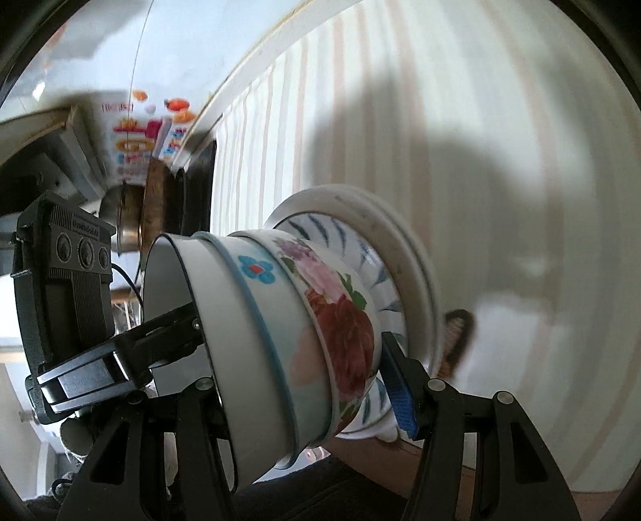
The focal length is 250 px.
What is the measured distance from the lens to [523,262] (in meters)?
0.105

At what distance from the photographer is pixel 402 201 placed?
164 millimetres

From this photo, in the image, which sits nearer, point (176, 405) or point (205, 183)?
point (176, 405)

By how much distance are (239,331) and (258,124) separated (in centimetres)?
35.6

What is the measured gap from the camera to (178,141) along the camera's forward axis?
58.7cm

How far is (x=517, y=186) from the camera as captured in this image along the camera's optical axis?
0.336 feet

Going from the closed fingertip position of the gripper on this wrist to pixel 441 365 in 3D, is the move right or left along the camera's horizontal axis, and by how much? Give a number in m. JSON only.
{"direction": "right", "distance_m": 0.082}

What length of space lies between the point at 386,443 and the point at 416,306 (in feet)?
0.485

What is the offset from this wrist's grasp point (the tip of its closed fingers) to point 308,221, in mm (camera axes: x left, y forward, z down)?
(9, 30, -70)

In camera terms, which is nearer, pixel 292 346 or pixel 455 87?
pixel 292 346

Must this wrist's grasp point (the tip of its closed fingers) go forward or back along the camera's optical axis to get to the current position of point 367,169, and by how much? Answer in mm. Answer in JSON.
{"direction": "forward", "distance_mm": 55}

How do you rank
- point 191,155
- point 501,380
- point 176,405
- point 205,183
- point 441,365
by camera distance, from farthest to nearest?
point 191,155
point 205,183
point 441,365
point 501,380
point 176,405

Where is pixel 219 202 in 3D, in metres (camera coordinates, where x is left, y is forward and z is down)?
(0.195, 0.437, -0.135)

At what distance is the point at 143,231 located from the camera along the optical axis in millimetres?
419

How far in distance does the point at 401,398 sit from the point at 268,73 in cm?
43.7

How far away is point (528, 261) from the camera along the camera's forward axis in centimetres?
10.3

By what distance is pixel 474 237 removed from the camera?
0.128 meters

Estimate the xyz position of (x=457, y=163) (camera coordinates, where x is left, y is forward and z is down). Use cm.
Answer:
(-8.7, 12.9, -6.9)

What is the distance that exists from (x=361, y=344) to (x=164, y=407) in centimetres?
7.7

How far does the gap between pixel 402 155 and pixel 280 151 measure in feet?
0.556

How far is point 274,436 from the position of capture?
6.5 centimetres

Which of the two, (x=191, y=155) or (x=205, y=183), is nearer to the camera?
(x=205, y=183)

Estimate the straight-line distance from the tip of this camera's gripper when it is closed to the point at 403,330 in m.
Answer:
0.046

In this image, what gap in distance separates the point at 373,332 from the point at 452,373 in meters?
0.090

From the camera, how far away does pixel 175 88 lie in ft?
1.064

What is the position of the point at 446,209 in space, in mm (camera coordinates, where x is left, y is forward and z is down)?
(-80, 140, -40)

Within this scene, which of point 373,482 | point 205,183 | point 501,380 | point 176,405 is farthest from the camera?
point 205,183
